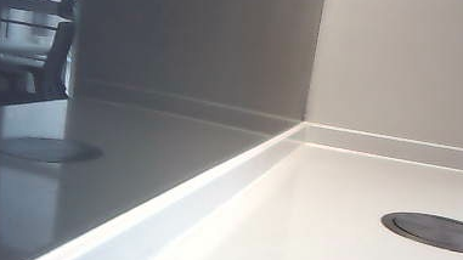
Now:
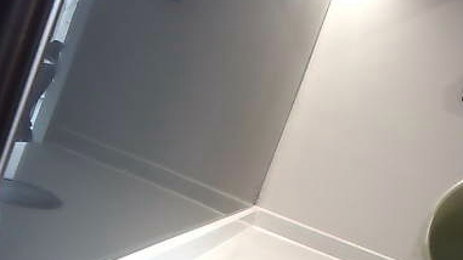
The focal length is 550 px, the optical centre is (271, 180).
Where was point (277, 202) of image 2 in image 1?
[326, 113]
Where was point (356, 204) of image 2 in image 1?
[412, 98]
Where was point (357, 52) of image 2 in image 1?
out of view
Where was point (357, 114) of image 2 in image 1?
out of view
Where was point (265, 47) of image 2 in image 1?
out of view
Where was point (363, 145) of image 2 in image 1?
[409, 31]
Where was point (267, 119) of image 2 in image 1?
[298, 23]
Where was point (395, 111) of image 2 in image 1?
out of view
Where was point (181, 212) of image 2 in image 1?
[223, 137]
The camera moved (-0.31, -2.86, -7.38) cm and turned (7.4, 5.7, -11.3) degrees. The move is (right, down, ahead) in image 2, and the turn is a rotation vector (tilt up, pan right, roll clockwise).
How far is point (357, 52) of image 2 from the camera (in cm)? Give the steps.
In image 1: out of view, so can't triangulate
Depth by eye ≈ 138.0 cm
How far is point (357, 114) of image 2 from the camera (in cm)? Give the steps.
In image 1: out of view, so can't triangulate
Depth by eye ≈ 138.7 cm
